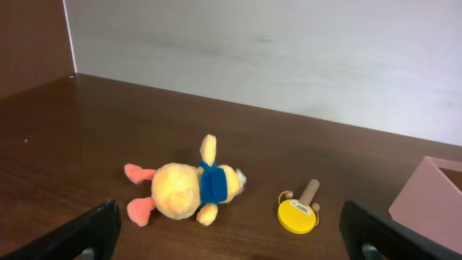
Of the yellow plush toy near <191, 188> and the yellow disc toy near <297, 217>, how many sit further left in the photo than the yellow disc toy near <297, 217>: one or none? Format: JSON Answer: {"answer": "one"}
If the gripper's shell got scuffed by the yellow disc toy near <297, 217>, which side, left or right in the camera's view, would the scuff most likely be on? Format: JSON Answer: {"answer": "right"}
